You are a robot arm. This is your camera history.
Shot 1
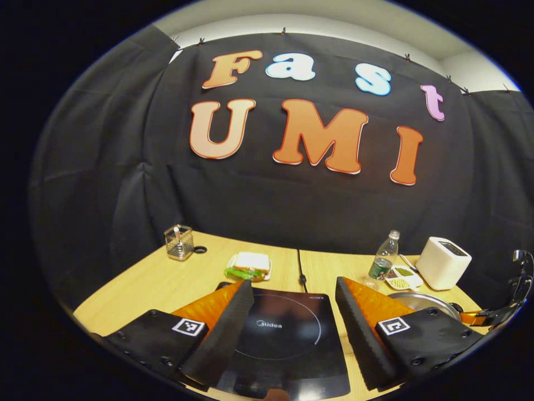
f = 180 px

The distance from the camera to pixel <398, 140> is 23 inches.
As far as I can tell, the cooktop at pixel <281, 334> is 10 inches from the camera.
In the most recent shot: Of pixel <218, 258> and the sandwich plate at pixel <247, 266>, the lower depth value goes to the sandwich plate at pixel <247, 266>.
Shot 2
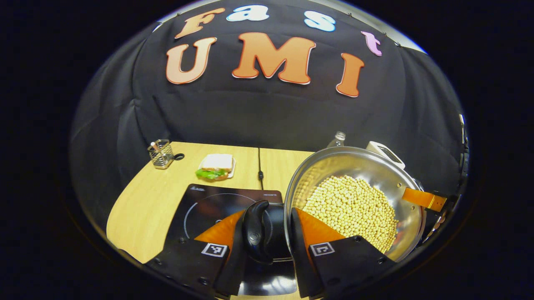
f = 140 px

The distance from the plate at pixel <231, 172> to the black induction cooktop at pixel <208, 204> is 8 inches.
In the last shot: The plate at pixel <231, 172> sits 19 inches from the camera.
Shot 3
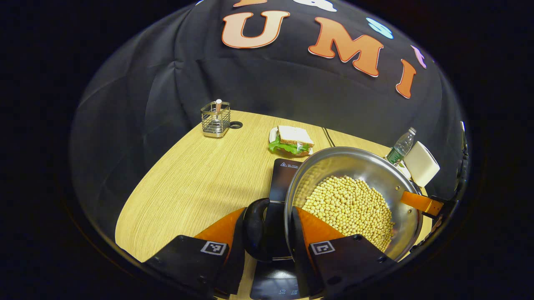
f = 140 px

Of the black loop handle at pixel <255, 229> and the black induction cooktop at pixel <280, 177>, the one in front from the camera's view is the black loop handle.
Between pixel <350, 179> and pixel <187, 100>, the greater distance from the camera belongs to pixel <187, 100>.
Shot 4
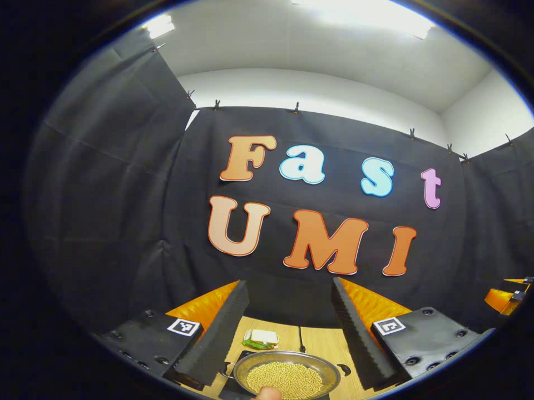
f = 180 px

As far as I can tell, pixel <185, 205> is 37 inches from the camera.
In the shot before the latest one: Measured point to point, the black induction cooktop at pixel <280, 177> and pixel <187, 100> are 27 inches apart.
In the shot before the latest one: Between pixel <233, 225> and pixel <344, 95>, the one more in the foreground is pixel <233, 225>.
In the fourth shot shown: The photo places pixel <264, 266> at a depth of 31 inches.
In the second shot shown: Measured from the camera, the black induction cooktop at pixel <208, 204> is 12 inches away.
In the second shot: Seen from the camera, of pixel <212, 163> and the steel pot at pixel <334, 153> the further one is pixel <212, 163>.
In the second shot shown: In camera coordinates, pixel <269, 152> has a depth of 27 inches.
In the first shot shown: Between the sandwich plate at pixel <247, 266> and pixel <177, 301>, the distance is 10 inches.
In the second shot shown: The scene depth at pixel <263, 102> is 24 inches.
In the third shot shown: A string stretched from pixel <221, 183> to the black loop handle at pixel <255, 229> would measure 9 inches.
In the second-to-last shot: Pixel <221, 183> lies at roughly 12 inches from the camera.
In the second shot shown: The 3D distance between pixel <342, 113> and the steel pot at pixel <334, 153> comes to 22 inches.
